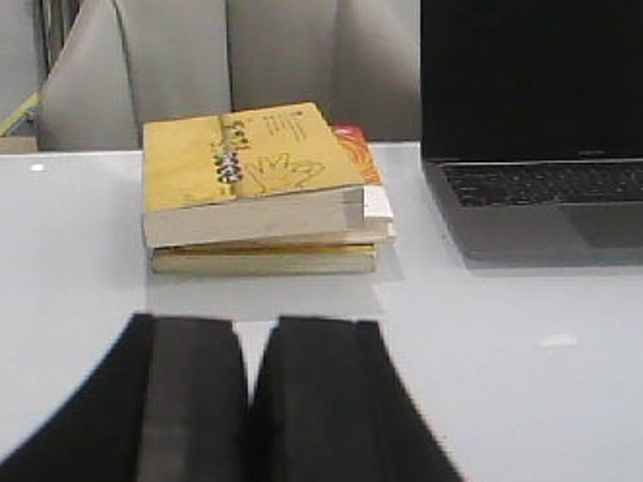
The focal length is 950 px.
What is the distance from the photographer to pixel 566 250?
0.660 m

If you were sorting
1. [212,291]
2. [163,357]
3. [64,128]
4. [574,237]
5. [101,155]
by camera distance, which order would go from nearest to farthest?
1. [163,357]
2. [212,291]
3. [574,237]
4. [101,155]
5. [64,128]

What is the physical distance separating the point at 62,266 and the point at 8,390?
0.539 ft

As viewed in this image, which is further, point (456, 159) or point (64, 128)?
point (64, 128)

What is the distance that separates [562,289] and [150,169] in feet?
0.958

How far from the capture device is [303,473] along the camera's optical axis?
8.6 centimetres

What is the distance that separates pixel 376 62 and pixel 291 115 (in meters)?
0.408

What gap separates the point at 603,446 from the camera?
0.471 metres

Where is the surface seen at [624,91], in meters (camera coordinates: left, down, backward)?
(-0.260, -0.129, -0.836)

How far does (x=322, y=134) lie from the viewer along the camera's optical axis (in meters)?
0.713

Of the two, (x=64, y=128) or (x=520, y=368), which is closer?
(x=520, y=368)

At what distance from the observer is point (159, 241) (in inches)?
23.70

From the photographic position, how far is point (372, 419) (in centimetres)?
9.6

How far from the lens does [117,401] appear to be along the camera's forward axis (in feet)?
0.317

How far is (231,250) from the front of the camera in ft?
2.083

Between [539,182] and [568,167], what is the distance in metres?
0.050

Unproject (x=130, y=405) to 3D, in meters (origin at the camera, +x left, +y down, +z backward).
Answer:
(0.019, 0.016, -0.096)

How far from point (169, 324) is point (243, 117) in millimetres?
672

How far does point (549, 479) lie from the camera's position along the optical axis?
17.62 inches

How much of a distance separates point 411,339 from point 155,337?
0.462m

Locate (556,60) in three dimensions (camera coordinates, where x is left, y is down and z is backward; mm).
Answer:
(-202, -155, -826)

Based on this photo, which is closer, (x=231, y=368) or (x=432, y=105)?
(x=231, y=368)

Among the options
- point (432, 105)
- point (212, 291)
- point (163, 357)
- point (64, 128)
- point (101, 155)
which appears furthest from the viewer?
point (64, 128)
